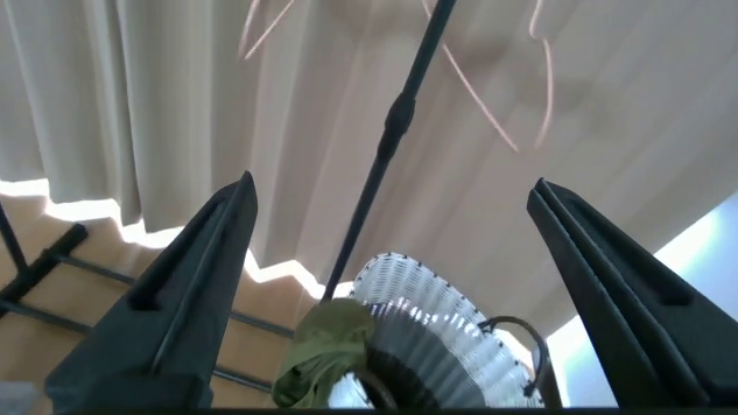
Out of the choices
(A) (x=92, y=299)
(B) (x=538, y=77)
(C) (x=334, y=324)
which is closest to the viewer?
(C) (x=334, y=324)

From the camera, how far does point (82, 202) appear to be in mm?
1059

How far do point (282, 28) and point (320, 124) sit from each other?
0.214 metres

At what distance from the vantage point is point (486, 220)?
1027 millimetres

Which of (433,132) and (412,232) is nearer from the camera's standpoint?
(433,132)

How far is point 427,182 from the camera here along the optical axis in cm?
95.1

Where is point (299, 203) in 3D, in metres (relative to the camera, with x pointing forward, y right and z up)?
(1.031, -0.188, 0.011)

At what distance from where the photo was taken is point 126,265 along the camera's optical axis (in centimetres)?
101.0

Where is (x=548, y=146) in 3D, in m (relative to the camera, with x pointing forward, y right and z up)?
(0.851, 0.406, 0.138)

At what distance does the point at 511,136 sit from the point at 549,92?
12.1cm

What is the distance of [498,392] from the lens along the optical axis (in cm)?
69.2

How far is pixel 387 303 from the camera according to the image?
84.4 cm

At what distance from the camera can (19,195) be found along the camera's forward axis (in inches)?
40.09

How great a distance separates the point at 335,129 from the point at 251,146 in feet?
0.710

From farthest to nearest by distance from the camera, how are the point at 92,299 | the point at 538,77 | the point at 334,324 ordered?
1. the point at 92,299
2. the point at 538,77
3. the point at 334,324

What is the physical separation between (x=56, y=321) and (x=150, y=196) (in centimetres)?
36.3

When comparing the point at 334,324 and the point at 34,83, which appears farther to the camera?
the point at 34,83

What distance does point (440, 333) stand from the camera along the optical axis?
0.803 m

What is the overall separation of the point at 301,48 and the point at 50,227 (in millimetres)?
859

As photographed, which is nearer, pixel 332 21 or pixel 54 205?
pixel 332 21

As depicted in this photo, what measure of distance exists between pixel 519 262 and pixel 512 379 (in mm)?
504

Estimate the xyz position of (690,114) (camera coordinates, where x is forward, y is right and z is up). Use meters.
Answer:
(0.758, 0.653, 0.188)

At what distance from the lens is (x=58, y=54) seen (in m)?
0.771
